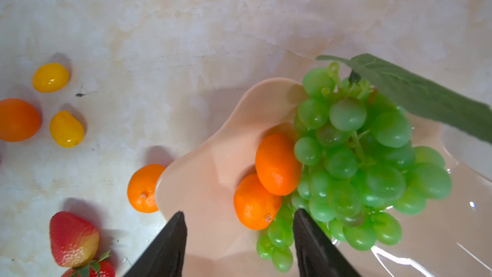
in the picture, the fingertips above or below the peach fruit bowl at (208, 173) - Below
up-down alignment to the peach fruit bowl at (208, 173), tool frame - 1.0 inches down
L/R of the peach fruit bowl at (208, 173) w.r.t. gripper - Left
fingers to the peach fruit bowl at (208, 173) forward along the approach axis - 2.4 inches
